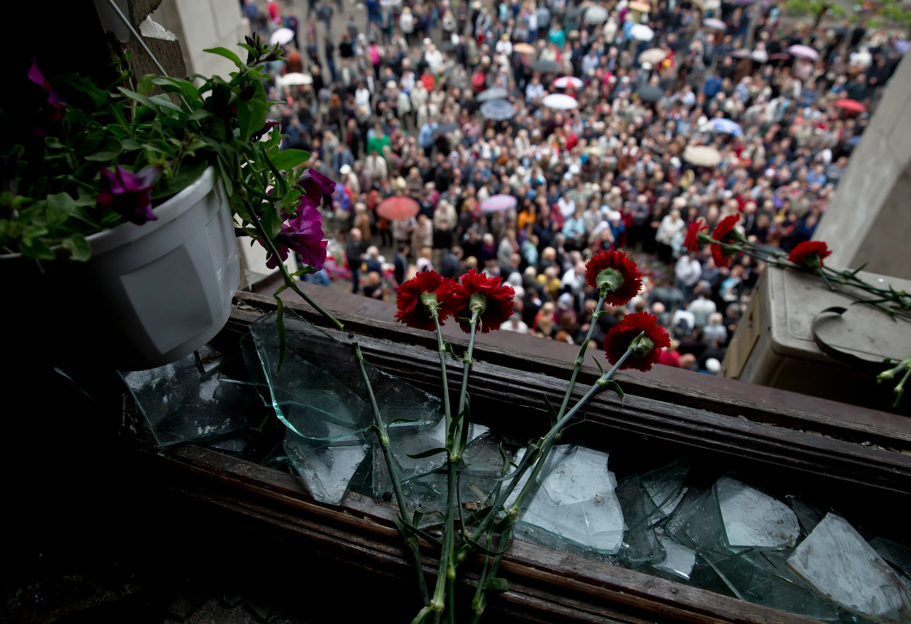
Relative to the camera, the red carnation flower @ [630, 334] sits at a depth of 74 cm.
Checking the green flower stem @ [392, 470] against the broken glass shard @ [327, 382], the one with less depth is the green flower stem.
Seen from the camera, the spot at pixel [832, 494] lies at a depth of 75 cm.
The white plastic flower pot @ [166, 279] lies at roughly 52 cm from the camera.
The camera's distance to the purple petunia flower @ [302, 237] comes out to 63 cm.
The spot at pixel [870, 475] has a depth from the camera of 72 cm.
